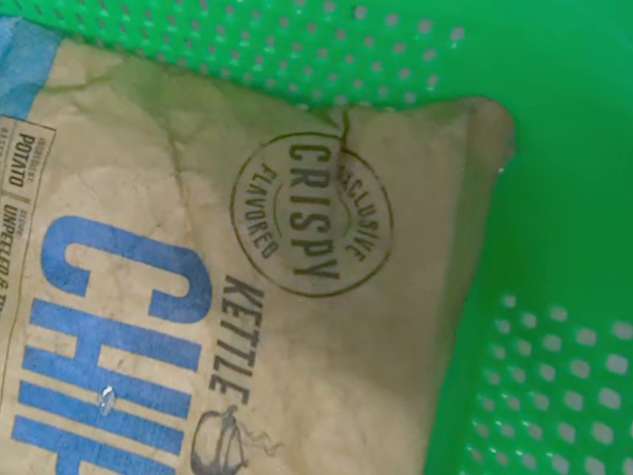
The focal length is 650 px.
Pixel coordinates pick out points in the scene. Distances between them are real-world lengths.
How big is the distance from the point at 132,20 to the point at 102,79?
0.020m

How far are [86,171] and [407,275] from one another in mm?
92

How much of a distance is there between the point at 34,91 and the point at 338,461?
0.130 meters

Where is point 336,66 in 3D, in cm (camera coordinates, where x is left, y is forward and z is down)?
(-0.4, 17.3, -4.2)

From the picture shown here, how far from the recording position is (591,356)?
0.168 metres

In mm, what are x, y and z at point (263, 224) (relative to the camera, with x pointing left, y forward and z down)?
(16, 179, -3)

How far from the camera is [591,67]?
0.471ft

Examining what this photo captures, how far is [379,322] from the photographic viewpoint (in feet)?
0.585

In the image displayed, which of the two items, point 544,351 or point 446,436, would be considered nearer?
point 544,351

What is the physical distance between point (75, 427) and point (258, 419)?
0.056 metres

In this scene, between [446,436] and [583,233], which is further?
[446,436]

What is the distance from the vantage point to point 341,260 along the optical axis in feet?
0.586

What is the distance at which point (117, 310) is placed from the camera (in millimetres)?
185

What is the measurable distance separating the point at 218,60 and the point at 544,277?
98 millimetres

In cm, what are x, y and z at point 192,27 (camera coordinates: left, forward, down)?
(3.4, 17.1, -5.3)

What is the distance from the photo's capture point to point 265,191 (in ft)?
0.588

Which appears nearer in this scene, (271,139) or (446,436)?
(271,139)

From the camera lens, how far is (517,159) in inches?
7.03

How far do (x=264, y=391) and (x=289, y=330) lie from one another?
17 mm

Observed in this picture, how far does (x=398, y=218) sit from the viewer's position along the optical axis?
0.177 meters

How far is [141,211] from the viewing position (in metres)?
0.181
